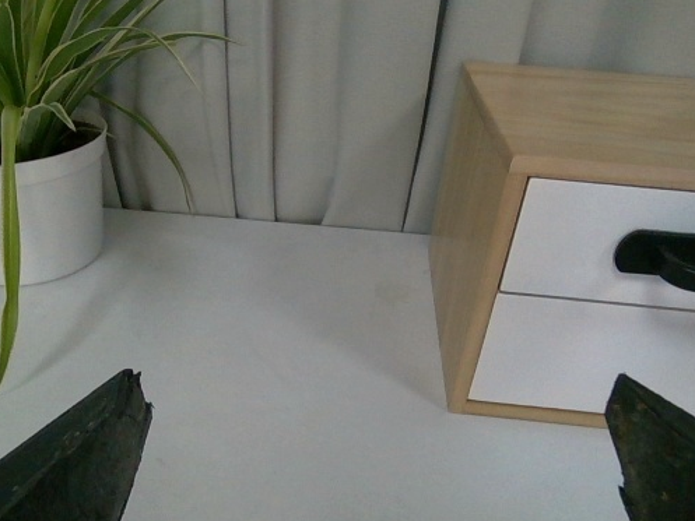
the point at (610, 52)/the point at (234, 415) closer to camera: the point at (234, 415)
white pot (x, y): (56, 221)
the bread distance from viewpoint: not in view
